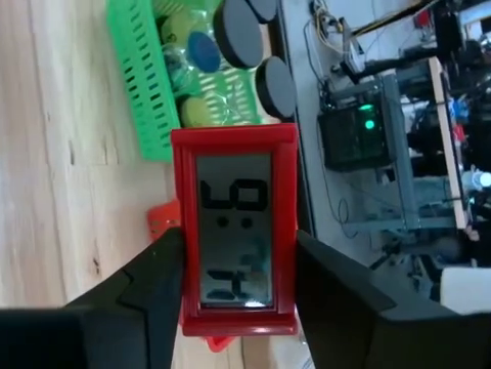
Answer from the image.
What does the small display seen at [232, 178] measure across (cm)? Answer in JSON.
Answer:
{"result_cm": 2.1}
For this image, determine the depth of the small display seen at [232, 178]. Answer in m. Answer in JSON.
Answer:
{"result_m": 0.093}
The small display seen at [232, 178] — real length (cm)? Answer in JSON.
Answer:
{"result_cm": 4.5}
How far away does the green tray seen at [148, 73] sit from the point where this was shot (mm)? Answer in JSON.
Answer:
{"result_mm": 233}
